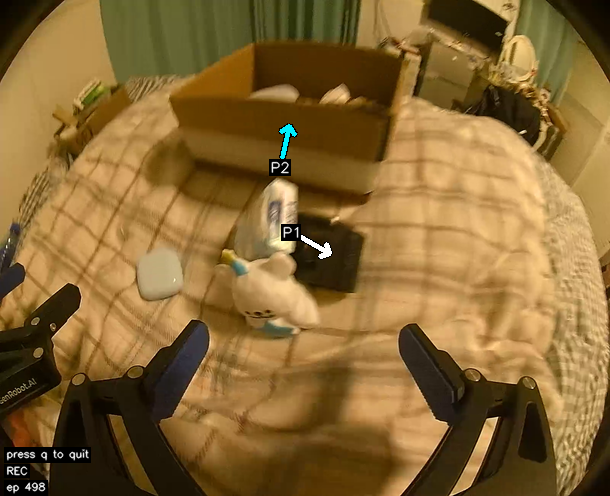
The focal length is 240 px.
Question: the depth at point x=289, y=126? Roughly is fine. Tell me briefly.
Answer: Somewhere near 7 in.

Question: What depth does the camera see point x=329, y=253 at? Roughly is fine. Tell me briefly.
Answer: 7 in, roughly.

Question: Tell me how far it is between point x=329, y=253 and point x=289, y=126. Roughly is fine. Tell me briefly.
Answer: About 4 in.

